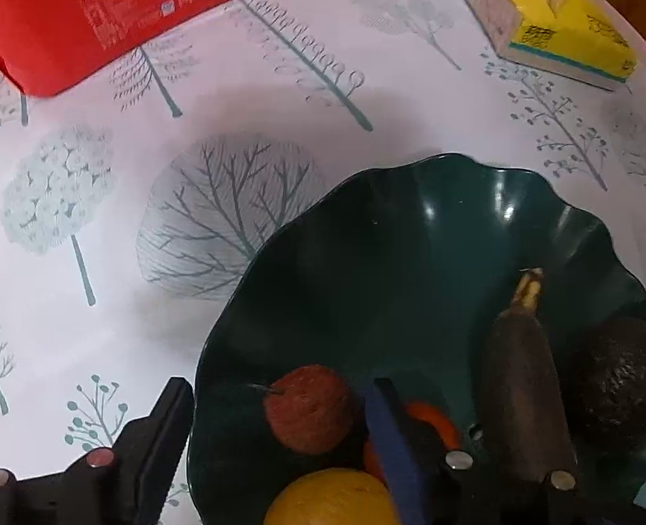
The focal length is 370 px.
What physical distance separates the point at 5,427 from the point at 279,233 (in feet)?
0.594

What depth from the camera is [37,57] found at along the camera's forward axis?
6.13 inches

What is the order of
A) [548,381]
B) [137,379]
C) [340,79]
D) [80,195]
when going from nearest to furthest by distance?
[548,381] → [137,379] → [80,195] → [340,79]

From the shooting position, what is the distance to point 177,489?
134mm

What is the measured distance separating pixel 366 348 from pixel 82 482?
4.72 inches

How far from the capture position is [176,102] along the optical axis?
0.195 metres

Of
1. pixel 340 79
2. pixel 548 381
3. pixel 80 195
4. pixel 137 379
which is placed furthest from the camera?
pixel 340 79

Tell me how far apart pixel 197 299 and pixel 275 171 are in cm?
7.4

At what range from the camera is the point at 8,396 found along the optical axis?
0.137 meters

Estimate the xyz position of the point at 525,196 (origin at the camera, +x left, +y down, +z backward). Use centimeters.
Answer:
(-10.0, -3.3, -16.2)

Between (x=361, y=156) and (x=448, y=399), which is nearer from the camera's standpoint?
(x=448, y=399)

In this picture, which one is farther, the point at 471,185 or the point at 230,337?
the point at 471,185

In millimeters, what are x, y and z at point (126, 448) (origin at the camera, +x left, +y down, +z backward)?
(47, 46, -74)

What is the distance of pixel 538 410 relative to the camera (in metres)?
0.119

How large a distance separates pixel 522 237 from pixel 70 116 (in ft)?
0.904

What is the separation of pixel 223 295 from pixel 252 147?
7.9 cm

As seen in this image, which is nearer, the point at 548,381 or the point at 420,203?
the point at 548,381

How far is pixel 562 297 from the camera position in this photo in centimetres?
16.1

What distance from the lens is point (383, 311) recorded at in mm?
158

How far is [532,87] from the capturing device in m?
0.220

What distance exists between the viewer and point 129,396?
145mm

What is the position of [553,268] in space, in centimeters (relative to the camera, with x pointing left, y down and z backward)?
(-11.7, 0.0, -16.3)

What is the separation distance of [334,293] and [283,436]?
60 millimetres
